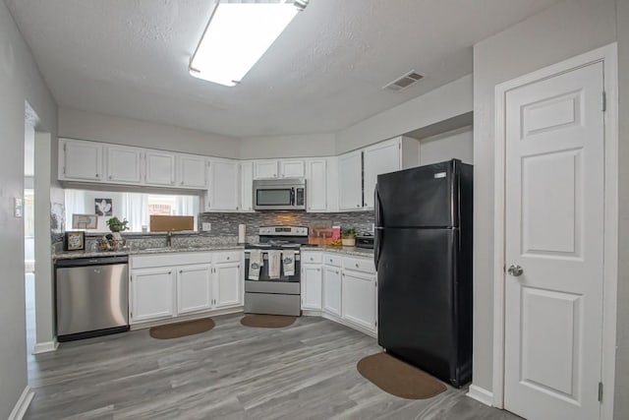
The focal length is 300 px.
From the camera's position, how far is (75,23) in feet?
6.21

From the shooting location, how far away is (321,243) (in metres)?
4.42

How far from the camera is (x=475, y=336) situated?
2.15 meters

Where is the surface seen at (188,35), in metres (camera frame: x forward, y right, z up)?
(2.02, -0.84, 1.16)

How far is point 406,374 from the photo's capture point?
2398 mm

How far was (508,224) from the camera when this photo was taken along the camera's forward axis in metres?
1.97

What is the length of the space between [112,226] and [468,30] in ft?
13.3

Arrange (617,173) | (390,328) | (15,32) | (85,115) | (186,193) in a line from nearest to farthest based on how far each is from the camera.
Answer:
(617,173) → (15,32) → (390,328) → (85,115) → (186,193)

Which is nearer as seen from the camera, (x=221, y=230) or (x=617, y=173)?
(x=617, y=173)

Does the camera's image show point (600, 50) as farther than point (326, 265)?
No

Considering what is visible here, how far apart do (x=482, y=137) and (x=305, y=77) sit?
1.49 metres

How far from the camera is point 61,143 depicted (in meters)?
3.31

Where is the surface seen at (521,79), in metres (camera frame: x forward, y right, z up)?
(1.90, 1.30, 0.82)

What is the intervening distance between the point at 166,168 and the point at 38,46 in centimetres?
189

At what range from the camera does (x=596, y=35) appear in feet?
5.23

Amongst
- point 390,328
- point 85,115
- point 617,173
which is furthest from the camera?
point 85,115

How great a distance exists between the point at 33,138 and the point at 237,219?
2.45 meters

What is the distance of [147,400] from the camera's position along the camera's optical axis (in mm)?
2062

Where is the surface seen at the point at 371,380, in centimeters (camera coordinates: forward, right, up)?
(232, 44, -130)

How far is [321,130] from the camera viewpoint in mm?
4203

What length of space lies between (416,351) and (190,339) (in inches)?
87.5

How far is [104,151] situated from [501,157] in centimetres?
402
